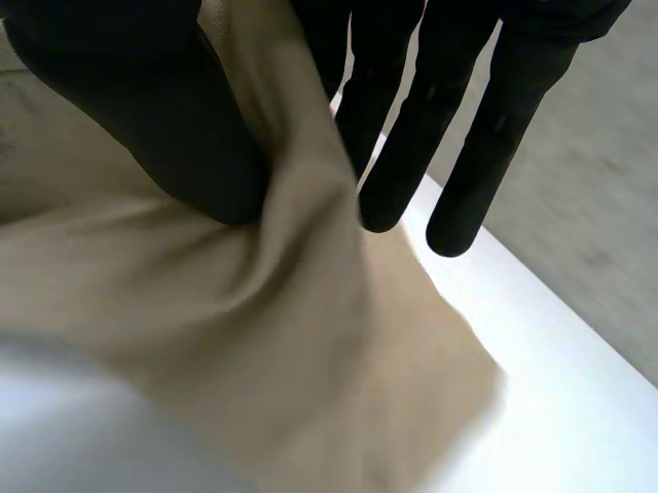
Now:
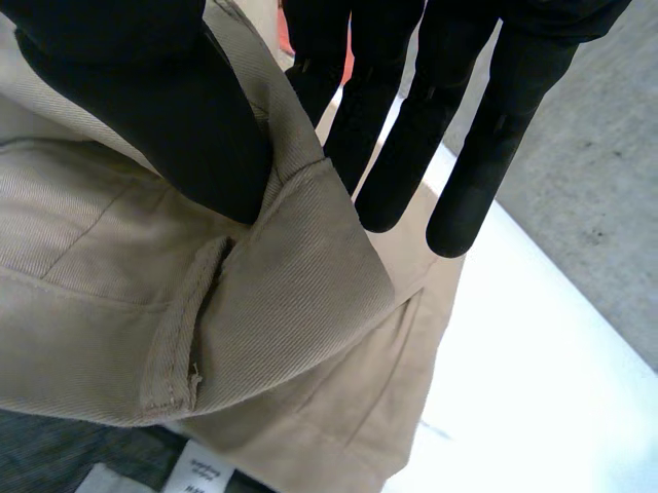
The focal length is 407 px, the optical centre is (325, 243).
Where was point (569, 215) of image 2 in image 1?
[564, 236]
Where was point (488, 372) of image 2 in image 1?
[493, 445]
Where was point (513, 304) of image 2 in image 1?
[514, 348]
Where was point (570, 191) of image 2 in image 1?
[562, 210]
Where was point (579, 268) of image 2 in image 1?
[581, 295]
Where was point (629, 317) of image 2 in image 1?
[645, 349]
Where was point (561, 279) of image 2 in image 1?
[564, 310]
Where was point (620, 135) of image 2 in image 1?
[611, 145]
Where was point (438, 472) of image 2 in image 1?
out of view
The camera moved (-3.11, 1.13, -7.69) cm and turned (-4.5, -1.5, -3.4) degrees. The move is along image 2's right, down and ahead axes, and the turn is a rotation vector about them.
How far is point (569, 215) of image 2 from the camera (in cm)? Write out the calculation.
Match in image 1: (564, 236)
Lens distortion: small
Corrected for the turn = (564, 236) rotated by (4.5, 1.5, 3.4) degrees = (580, 218)
Shift in x = 580 - 569 = 11 px
Pixels from centre = 580 - 325 = 255 px
Depth = (focal length · move right - pixels from centre · move ahead) / shift = (407 · (-3.11) - 255 · (-7.69)) / 11 = (-1265.77 - (-1960.95)) / 11 = 695.18 / 11 = 63.2 cm
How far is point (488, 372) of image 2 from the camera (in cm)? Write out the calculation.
Match in image 1: (493, 445)
Lens distortion: small
Corrected for the turn = (493, 445) rotated by (4.5, 1.5, 3.4) degrees = (488, 418)
Shift in y = 418 - 372 = 46 px
Pixels from centre = 418 - 243 = 175 px
Depth = (focal length · move down - pixels from centre · move ahead) / shift = (407 · 1.13 - 175 · (-7.69)) / 46 = (459.91 - (-1345.75)) / 46 = 1805.66 / 46 = 39.3 cm
